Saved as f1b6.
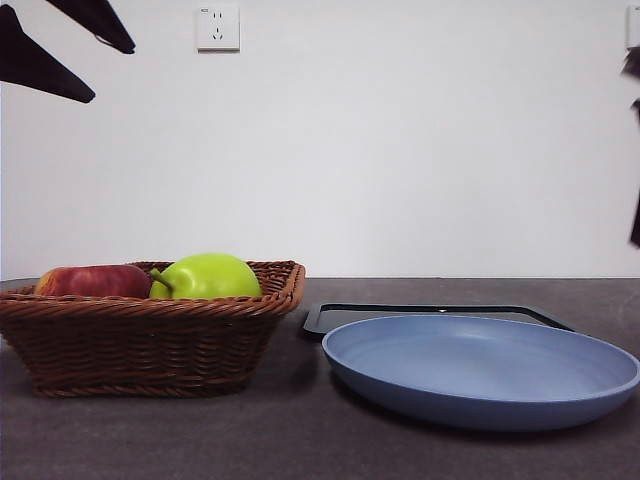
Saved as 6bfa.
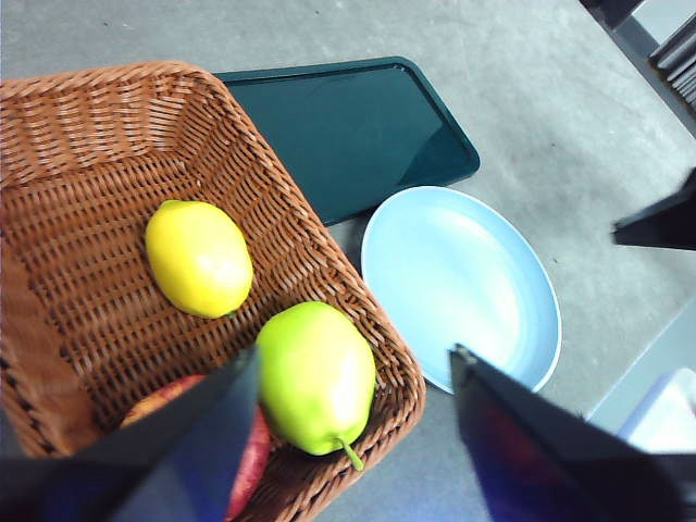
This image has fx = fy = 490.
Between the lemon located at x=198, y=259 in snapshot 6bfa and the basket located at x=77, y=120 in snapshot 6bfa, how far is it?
131 mm
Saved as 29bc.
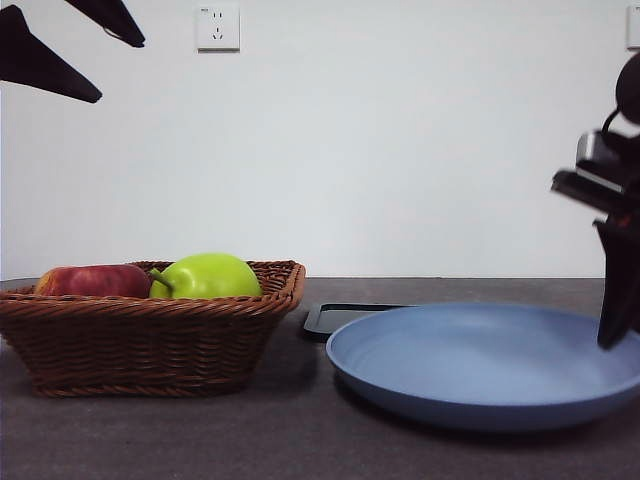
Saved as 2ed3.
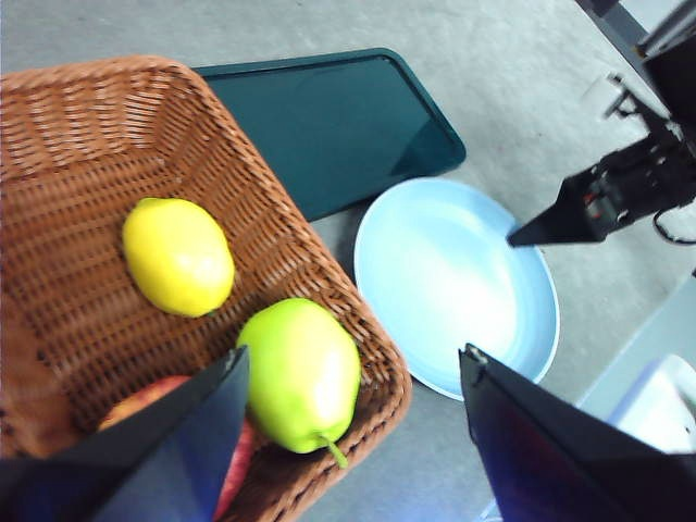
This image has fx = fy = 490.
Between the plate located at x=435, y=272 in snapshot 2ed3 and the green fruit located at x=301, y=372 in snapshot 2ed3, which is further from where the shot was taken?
the plate
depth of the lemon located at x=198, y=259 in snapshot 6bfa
287 mm
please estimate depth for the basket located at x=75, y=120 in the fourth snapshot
325 mm
